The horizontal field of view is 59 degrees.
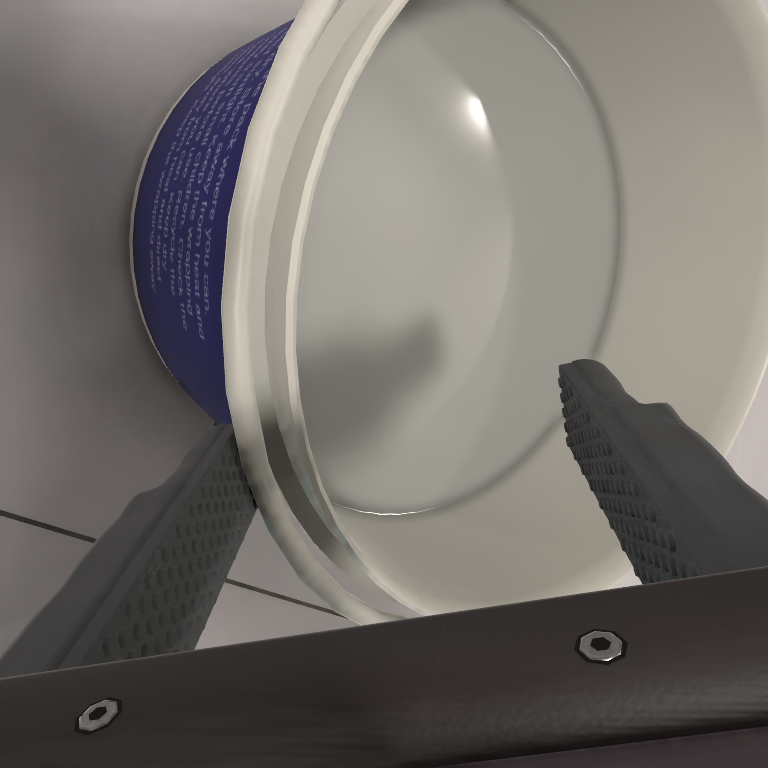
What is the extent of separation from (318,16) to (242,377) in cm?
8.8

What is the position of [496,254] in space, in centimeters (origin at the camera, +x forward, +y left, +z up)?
(32.0, -5.3, 6.1)

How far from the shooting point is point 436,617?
0.07 m

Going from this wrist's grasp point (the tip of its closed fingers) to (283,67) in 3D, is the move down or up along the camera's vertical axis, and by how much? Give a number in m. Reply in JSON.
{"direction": "up", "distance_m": 0.088}

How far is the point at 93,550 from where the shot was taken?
0.13m

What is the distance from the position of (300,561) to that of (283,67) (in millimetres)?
129

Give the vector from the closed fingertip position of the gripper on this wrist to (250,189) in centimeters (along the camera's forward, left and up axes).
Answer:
(-2.6, 3.6, 5.9)

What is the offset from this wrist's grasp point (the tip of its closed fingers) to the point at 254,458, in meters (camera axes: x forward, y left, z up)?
(-0.010, 0.038, -0.005)

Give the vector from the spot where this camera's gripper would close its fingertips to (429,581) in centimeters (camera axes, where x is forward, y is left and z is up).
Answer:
(7.2, -1.2, -6.1)

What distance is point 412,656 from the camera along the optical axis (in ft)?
0.22

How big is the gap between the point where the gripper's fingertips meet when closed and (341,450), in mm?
117

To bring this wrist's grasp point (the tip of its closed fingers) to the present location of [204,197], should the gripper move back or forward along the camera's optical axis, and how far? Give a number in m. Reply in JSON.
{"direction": "forward", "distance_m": 0.046}

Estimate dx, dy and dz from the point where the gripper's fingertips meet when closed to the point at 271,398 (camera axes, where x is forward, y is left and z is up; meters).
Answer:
(0.009, 0.037, 0.010)

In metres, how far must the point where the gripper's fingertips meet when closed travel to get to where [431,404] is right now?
0.14

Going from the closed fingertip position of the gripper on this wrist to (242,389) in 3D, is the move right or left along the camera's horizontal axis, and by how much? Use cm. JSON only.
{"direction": "left", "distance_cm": 4.0}

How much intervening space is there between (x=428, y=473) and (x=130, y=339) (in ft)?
0.53

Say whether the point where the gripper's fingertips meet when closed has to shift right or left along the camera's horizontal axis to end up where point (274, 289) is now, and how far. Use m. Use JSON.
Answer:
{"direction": "left", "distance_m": 0.034}

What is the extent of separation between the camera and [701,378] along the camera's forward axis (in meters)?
0.33

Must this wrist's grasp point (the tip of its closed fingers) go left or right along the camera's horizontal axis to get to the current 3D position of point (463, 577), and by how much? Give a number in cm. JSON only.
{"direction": "right", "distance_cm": 2.7}

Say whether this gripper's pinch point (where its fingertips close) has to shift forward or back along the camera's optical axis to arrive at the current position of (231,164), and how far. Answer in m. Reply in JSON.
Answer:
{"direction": "forward", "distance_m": 0.030}
